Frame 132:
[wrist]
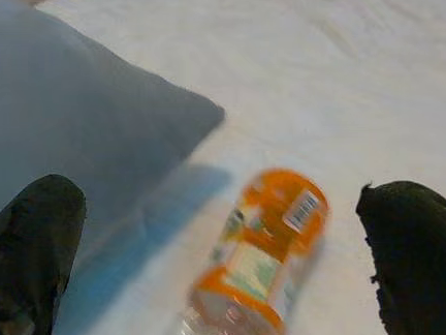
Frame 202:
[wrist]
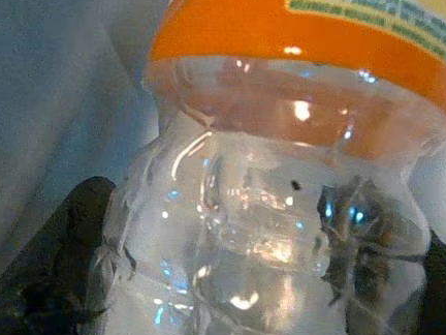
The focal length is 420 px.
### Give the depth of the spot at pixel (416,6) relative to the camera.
Its depth is about 65 millimeters.

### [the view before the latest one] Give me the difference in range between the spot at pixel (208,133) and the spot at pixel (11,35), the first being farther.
The spot at pixel (208,133) is 66 millimeters farther back.

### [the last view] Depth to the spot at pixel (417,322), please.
It's 72 millimeters away.

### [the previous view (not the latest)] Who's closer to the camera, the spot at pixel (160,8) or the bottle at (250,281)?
It's the bottle at (250,281).

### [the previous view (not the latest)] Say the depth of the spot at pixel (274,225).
Roughly 226 millimeters from the viewpoint.

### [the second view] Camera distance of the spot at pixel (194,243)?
I'd say 67 millimeters.

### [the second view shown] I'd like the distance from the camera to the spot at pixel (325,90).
Depth: 63 millimeters.

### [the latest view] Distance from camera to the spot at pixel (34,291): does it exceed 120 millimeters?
no

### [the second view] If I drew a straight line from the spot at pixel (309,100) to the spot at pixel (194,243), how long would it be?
About 29 millimeters, straight-line.

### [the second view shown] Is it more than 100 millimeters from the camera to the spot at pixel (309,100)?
no

